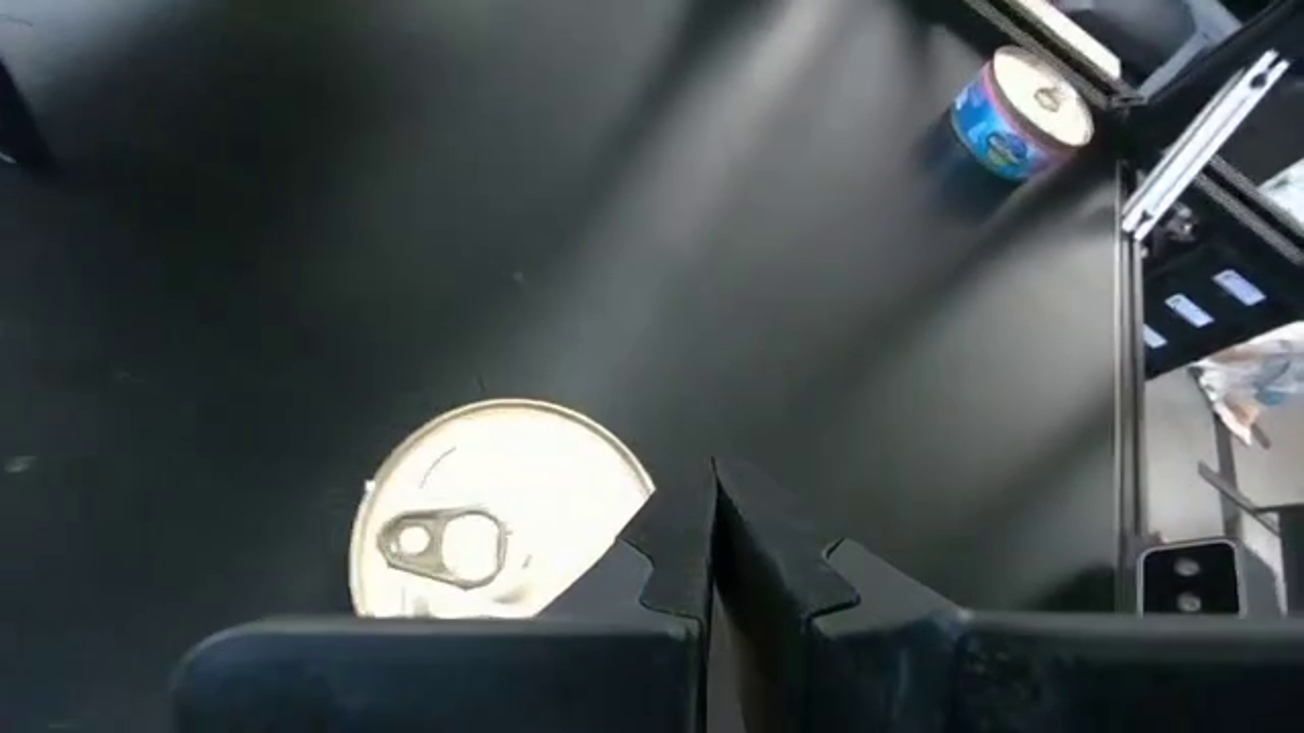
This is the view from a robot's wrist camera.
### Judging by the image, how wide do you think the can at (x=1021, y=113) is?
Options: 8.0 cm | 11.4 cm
8.0 cm

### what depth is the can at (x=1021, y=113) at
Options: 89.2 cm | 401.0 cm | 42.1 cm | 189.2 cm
42.1 cm

